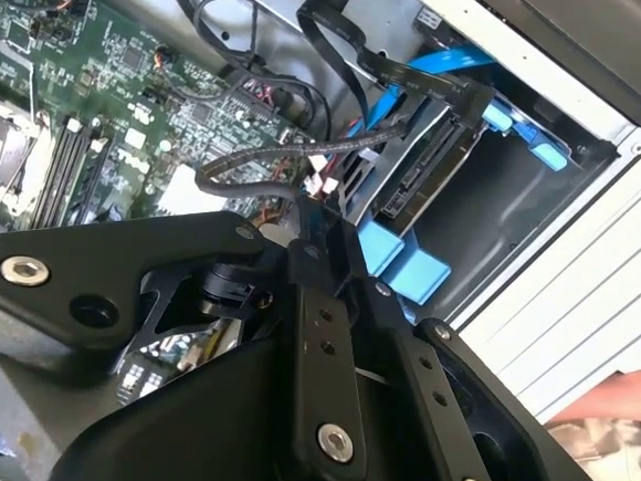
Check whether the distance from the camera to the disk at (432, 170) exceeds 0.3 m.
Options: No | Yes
No
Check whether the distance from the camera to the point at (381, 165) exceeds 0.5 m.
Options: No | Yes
No
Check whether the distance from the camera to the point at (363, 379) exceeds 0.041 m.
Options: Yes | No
Yes
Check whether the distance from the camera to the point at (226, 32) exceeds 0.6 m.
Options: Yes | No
No
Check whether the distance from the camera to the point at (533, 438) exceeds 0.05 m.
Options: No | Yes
Yes
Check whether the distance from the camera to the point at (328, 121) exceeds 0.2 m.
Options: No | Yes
Yes
